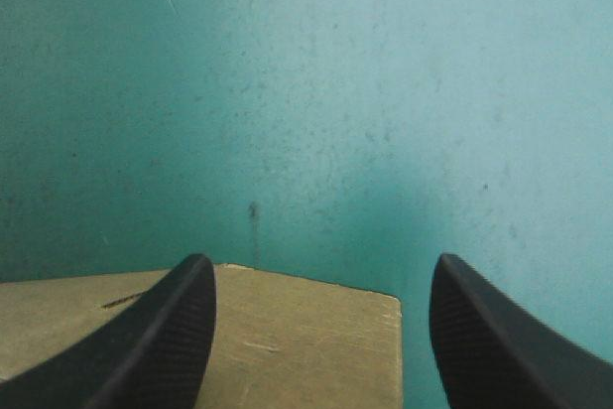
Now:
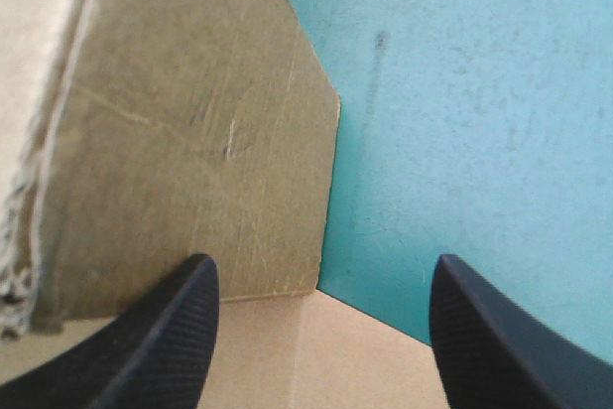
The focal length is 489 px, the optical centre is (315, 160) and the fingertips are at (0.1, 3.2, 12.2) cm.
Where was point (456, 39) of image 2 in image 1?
[317, 202]
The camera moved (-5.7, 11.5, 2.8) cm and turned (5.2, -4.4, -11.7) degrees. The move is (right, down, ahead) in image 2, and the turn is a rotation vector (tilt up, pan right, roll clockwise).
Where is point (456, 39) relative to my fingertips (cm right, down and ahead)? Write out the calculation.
Match in image 1: (317, 202)
Lens distortion: small
With the camera's turn undone = (317, 202) rotated by (-5.2, 4.4, 11.7) degrees = (341, 250)
Disparity in y = 250 - 39 = 211 px
Pixels from centre = 250 - 160 = 90 px
Depth = (focal length × move down - pixels from centre × move ahead) / disparity = (489 × 11.5 - 90 × 2.8) / 211 = (5623.5 - 252) / 211 = 5371.5 / 211 = 25.5 cm
Right of the camera = (x - centre x) × depth / focal length = (456 - 315) × 25.5 / 489 = 7.4 cm
Down from the camera = (y - centre y) × depth / focal length = (39 - 160) × 25.5 / 489 = -6.3 cm
Offset = (right, down, depth) - fingertips = (7.4, -6.3, 25.5) - (0.1, 3.2, 12.2) = (7.3, -9.5, 13.3) cm
Between the fingers? no
